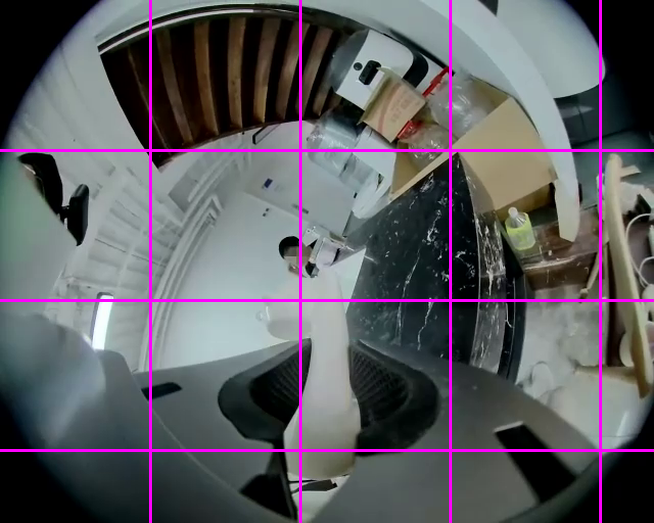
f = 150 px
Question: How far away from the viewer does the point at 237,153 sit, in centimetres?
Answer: 202 cm

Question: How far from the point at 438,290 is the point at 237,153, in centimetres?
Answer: 314 cm

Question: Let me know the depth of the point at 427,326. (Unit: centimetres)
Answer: 16 cm

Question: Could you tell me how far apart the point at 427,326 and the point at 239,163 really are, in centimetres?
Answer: 337 cm

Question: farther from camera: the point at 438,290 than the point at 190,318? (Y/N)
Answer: N

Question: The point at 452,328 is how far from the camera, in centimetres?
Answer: 13 cm

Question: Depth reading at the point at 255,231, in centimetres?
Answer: 247 cm

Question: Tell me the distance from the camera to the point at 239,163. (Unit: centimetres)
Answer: 229 cm

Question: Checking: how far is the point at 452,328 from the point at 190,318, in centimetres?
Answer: 296 cm

